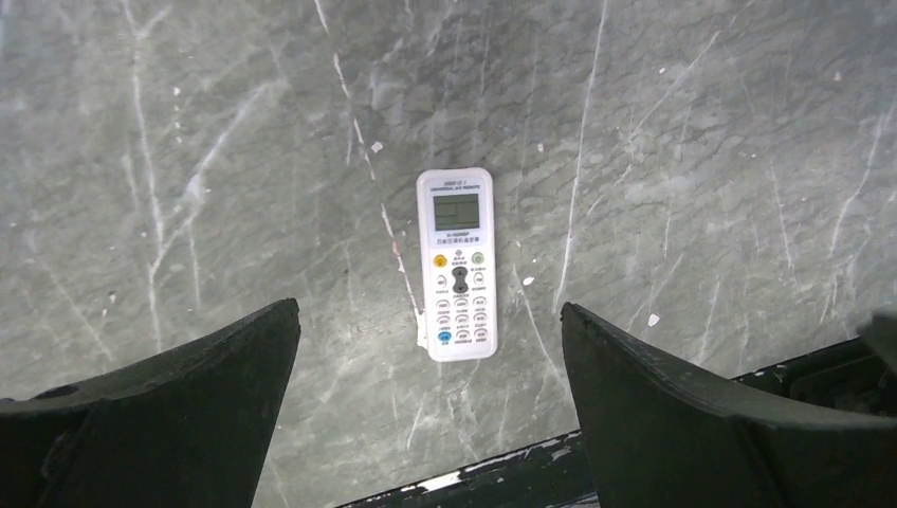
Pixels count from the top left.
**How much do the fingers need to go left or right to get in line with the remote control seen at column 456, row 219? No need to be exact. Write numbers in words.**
one centimetre to the right

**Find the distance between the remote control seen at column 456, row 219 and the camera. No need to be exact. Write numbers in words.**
thirty centimetres

